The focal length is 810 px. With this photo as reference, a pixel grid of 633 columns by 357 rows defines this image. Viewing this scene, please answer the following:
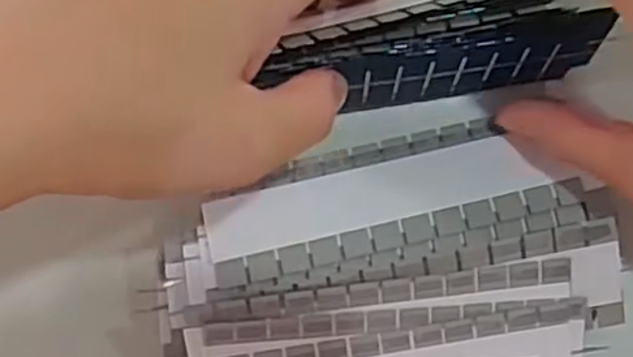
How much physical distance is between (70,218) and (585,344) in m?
0.184

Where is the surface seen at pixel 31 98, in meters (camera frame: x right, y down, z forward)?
(-0.059, -0.016, 0.173)

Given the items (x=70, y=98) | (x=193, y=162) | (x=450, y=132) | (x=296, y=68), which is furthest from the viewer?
(x=450, y=132)

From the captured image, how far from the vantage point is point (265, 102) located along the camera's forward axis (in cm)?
21.3

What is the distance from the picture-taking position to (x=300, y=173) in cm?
27.7

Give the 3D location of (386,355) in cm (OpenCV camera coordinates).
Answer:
(2.3, 5.8, 26.4)

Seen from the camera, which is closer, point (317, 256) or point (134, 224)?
point (317, 256)

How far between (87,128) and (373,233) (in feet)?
0.383

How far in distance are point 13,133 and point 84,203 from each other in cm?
12.7

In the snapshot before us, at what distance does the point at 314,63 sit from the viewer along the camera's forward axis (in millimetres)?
248

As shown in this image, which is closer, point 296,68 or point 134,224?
point 296,68

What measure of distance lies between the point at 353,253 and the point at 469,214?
0.041 metres

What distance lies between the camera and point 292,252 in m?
0.267

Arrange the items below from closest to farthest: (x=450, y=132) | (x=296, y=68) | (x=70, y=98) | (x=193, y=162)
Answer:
(x=70, y=98) → (x=193, y=162) → (x=296, y=68) → (x=450, y=132)

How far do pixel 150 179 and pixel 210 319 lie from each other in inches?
3.14

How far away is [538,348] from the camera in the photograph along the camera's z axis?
0.870ft

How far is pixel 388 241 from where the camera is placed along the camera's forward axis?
0.266m

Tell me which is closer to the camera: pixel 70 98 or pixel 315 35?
pixel 70 98

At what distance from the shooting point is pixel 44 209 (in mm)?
292

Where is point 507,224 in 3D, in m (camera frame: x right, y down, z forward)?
(0.063, 0.015, 0.264)

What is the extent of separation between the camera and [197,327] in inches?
10.21

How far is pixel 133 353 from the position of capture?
11.27 inches
